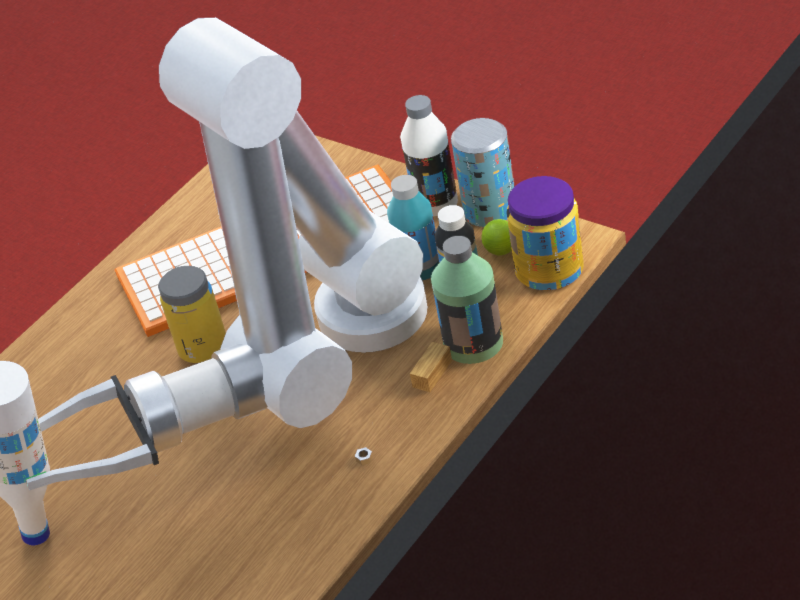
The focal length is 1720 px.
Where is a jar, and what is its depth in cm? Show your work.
Pixel: (191, 313)
Edge pixels: (167, 322), (217, 305)
Size in pixels = √((217 - 167)² + (322 - 305)²) = 53 px
True size ≈ 5.9 cm
Depth = focal length · true size / size in pixels = 1720 · 5.9 / 53 = 191.5 cm
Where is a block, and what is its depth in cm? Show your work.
Pixel: (430, 367)
Edge pixels: (416, 388), (445, 345)
Size in pixels = √((445 - 416)² + (388 - 345)²) = 52 px
True size ≈ 5.9 cm
Depth = focal length · true size / size in pixels = 1720 · 5.9 / 52 = 195.2 cm
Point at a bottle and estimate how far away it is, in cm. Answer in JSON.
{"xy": [414, 219], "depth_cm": 197.1}
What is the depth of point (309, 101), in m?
3.886
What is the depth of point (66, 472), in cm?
171.9
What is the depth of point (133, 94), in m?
4.015
